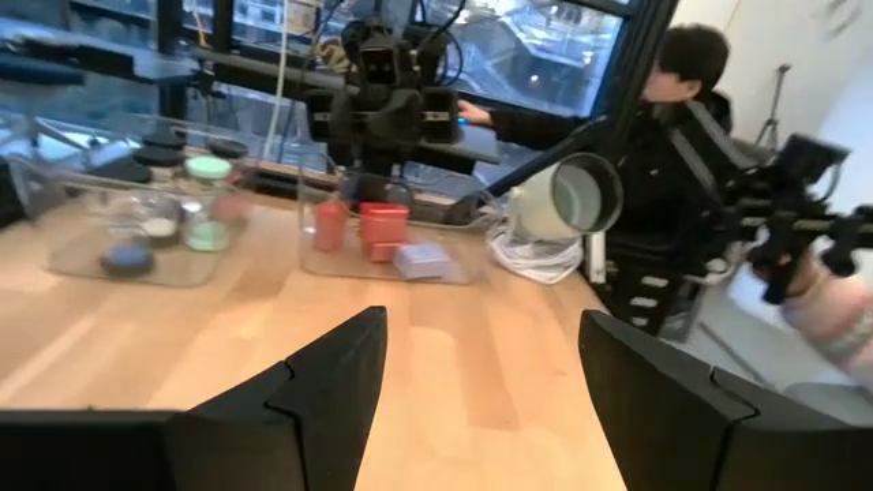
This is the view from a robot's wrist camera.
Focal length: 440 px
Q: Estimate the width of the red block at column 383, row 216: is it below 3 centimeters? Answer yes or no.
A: No.
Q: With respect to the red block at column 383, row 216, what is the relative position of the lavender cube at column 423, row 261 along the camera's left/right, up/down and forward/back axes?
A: Right by 5.0 centimeters, then down by 5.7 centimeters, then forward by 0.7 centimeters.
